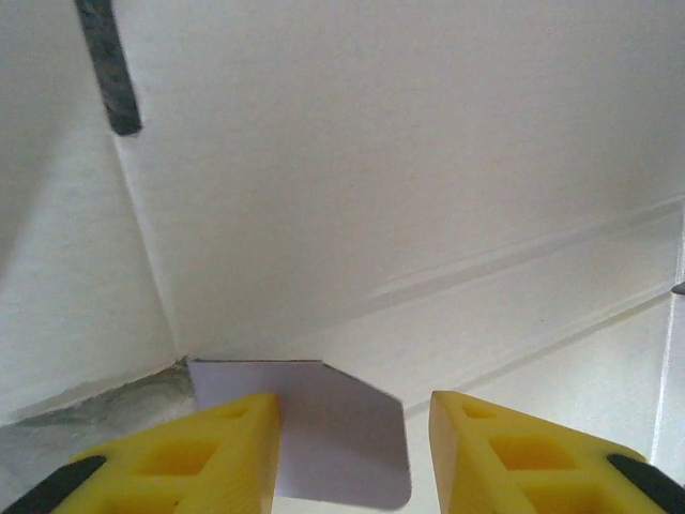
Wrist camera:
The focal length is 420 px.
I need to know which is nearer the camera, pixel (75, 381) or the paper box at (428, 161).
pixel (75, 381)

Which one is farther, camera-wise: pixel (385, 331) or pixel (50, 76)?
pixel (385, 331)

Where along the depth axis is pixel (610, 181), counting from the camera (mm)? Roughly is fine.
150 mm

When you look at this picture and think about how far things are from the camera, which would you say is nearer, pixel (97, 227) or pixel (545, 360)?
pixel (97, 227)

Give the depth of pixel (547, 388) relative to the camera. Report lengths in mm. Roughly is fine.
162 mm

